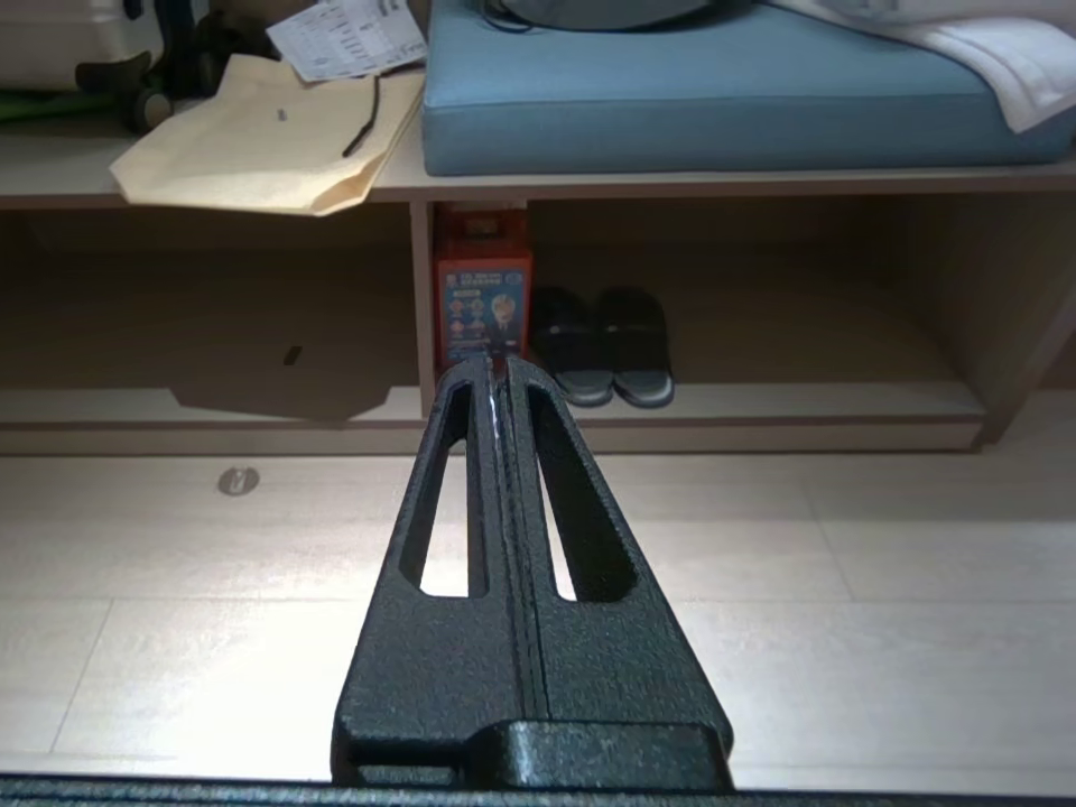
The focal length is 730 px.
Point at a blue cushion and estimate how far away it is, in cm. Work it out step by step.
Location: (760, 91)
Endpoints: (426, 87), (989, 87)
Span in pixels = 989 - 426 = 563 px
Physical span ≈ 59.3 cm
Distance from the camera = focal length · physical span / span in pixels = 730 · 59.3 / 563 = 76.9 cm
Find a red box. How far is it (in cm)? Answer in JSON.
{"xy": [481, 237], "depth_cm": 104.5}
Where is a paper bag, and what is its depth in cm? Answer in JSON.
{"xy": [242, 155], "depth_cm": 86.1}
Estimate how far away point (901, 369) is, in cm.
109.0
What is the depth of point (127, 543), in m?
0.990
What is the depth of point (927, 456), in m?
1.055
